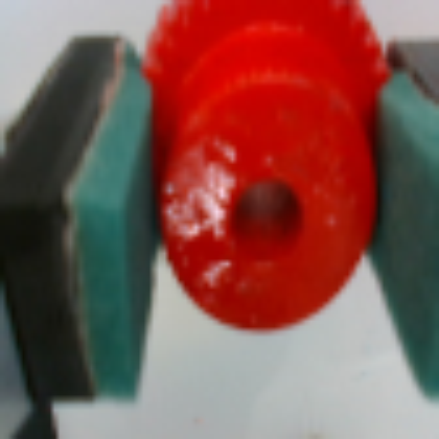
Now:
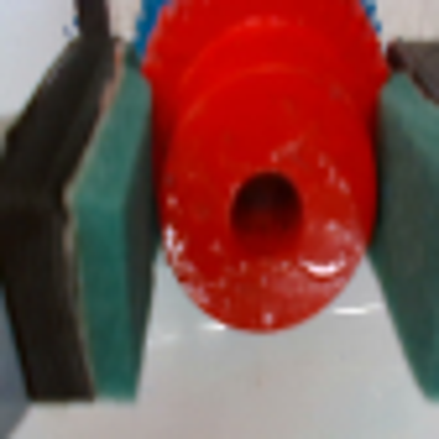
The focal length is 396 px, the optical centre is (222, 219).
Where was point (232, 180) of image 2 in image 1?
moved
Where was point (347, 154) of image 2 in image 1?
moved
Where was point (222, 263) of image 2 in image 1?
moved
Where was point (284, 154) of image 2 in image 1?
moved
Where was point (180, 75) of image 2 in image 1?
moved
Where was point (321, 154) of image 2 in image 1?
moved
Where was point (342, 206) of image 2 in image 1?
moved
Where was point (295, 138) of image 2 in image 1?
moved
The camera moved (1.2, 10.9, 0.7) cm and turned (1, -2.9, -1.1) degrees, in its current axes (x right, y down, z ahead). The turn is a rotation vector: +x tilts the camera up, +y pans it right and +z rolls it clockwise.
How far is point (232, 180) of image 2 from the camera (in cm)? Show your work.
In image 1: it moved, so can't triangulate
Depth: about 8.9 cm
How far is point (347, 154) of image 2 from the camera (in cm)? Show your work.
In image 1: it moved, so can't triangulate
Depth: about 9.0 cm
